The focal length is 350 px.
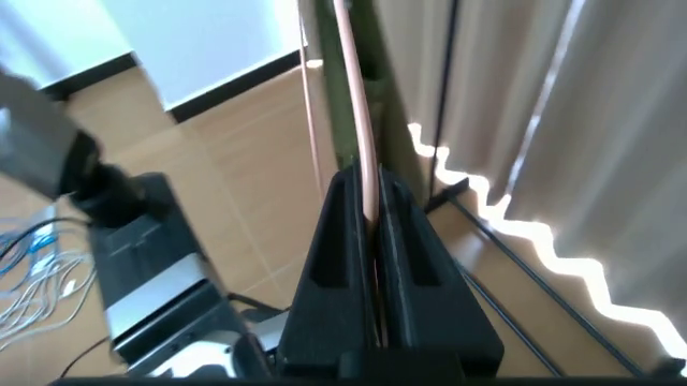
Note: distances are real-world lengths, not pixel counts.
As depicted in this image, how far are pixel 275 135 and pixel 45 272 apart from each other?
1056 millimetres

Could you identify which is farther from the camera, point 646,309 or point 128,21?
point 128,21

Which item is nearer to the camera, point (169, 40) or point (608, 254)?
point (608, 254)

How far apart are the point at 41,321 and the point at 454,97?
1.61 meters

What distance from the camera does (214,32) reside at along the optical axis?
1.62 meters

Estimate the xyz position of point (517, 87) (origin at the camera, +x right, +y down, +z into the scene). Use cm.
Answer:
(43.1, -26.2, 84.7)

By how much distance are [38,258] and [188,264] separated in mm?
1376

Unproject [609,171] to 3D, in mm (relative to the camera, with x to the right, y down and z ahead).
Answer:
(606, -53, 781)

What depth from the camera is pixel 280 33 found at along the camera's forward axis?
5.912ft

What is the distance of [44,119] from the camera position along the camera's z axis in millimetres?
393

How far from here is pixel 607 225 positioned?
0.88 m

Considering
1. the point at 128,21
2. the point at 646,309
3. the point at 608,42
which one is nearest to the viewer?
the point at 608,42

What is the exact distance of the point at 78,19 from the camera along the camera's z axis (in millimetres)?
1924

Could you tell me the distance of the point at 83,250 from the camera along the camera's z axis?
1370 millimetres

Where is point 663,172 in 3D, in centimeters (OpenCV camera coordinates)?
(64.0, -4.4, 68.3)

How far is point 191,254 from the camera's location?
0.48 m

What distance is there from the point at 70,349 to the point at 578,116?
1.63 meters

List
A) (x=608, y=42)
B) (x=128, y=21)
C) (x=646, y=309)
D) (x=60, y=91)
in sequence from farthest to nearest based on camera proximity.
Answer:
(x=60, y=91)
(x=128, y=21)
(x=646, y=309)
(x=608, y=42)

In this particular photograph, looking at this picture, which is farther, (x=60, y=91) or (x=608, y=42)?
(x=60, y=91)

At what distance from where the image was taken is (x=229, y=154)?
1.57 metres

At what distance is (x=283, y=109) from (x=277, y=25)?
464 mm

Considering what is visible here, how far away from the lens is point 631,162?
0.72 m

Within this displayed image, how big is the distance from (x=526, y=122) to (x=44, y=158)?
0.98m
